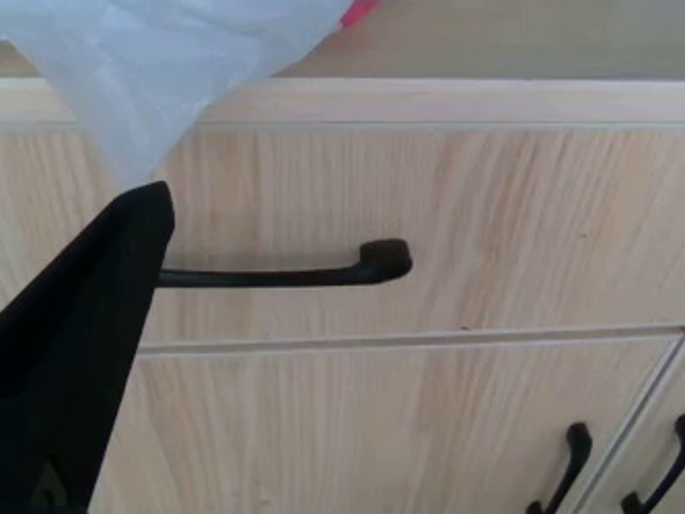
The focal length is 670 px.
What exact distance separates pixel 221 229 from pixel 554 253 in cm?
15.6

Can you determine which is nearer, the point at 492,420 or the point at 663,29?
the point at 663,29

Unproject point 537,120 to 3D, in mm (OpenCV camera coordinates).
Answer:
(79, -55, 264)

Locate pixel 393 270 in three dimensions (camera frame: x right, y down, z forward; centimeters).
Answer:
(2.3, 0.6, 30.2)

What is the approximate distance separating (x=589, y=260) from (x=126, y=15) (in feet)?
0.769

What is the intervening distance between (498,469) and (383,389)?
13.0 centimetres

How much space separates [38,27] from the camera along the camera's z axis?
0.628ft

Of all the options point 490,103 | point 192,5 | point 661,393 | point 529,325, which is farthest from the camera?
point 661,393

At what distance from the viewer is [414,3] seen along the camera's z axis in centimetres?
29.4

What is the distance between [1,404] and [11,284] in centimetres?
26.2

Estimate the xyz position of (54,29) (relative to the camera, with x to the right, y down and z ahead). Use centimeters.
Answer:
(-8.0, -6.4, 18.9)

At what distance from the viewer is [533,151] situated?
275mm

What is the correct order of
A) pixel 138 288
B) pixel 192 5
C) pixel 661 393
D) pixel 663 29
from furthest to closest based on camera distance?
pixel 661 393, pixel 663 29, pixel 192 5, pixel 138 288

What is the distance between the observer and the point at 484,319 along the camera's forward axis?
0.349m

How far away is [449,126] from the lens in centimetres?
26.5

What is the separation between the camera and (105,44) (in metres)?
0.190

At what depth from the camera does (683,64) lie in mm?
262

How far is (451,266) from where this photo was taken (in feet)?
1.050

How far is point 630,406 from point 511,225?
7.35 inches

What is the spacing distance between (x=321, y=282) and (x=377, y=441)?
0.167m

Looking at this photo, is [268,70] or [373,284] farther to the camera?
[373,284]

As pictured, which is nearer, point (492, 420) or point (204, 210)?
point (204, 210)

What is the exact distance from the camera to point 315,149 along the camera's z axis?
0.271m
